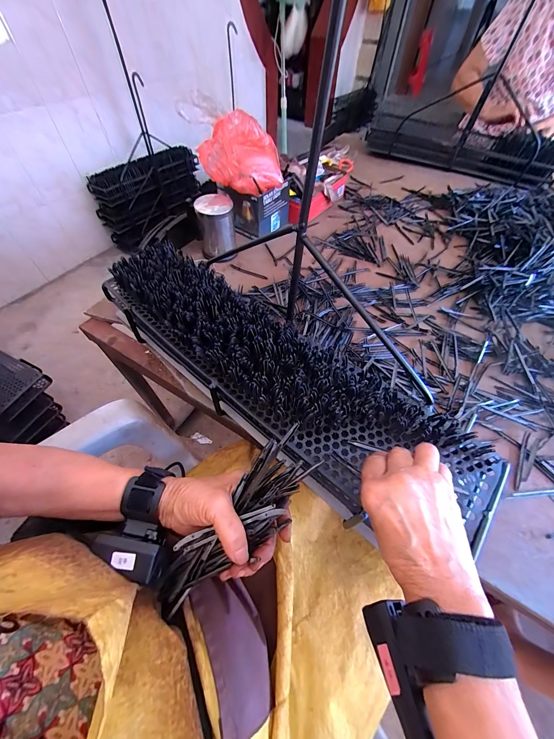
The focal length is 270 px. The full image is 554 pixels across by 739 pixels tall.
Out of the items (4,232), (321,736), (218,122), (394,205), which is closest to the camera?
(321,736)

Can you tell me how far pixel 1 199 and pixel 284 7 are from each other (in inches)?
65.01

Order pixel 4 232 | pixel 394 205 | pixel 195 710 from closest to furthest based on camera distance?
1. pixel 195 710
2. pixel 394 205
3. pixel 4 232

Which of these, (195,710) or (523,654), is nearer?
(195,710)

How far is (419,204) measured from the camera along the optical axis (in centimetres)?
78.4

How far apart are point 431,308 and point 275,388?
0.448m

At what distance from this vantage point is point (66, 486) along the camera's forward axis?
250 mm

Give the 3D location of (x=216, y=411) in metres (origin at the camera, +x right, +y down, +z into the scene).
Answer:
(-0.095, 0.065, 0.423)

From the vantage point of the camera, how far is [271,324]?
0.367 meters

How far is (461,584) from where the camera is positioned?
17.5 cm

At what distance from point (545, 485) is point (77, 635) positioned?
1.800 feet

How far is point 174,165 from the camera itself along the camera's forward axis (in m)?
1.393

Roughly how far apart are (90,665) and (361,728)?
0.891ft

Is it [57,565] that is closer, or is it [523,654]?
[57,565]

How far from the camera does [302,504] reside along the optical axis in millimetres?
401

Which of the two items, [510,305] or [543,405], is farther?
[510,305]

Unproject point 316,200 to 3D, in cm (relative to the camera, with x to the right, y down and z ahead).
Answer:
(10.7, -46.0, 74.2)

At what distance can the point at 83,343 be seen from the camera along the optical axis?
3.768ft

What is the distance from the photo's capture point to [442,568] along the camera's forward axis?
0.591 ft

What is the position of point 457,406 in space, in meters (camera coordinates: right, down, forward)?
(0.288, 0.059, 0.435)

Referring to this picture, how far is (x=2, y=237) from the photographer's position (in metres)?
1.073

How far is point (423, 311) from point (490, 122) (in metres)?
0.906

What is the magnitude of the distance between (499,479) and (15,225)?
165.5 cm
